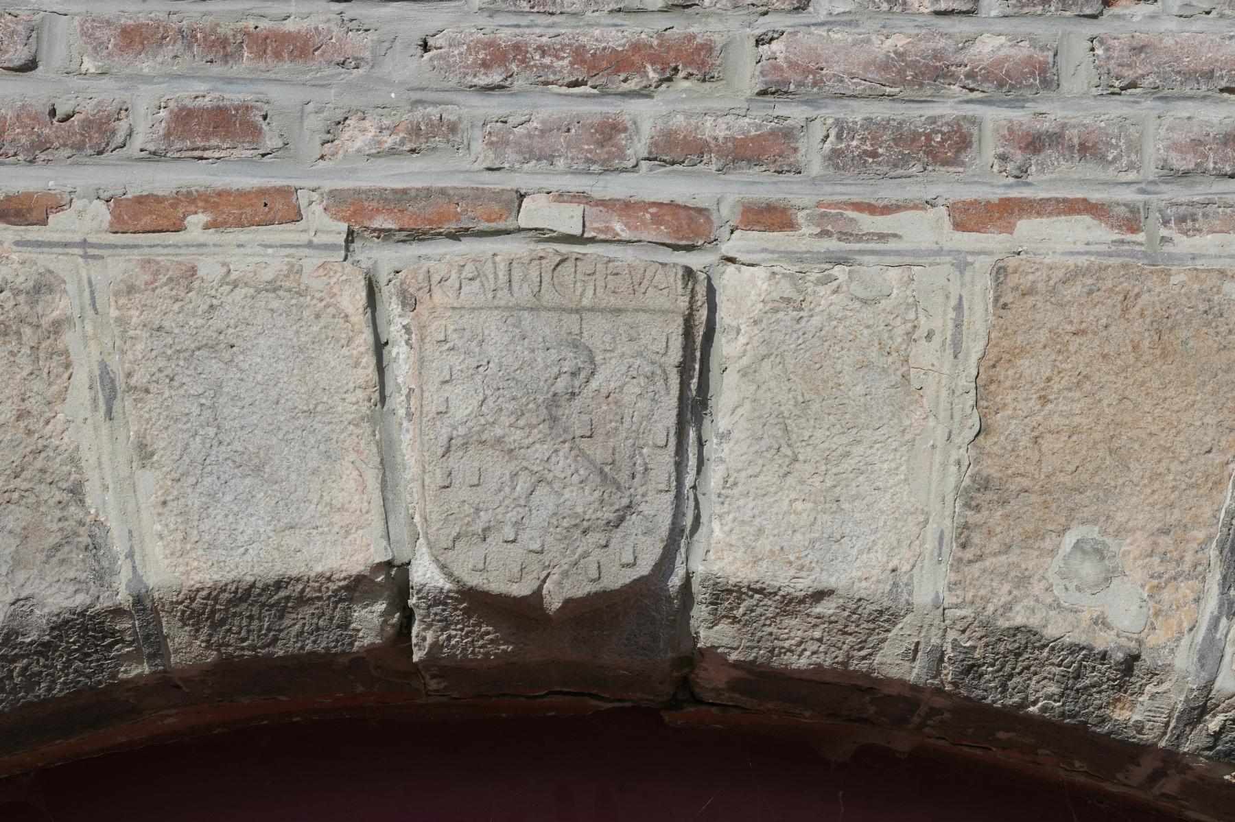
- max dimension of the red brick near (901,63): 0.22 meters
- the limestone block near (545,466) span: 0.31 meters
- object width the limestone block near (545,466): 0.20 meters
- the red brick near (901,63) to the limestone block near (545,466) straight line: 0.42 meters
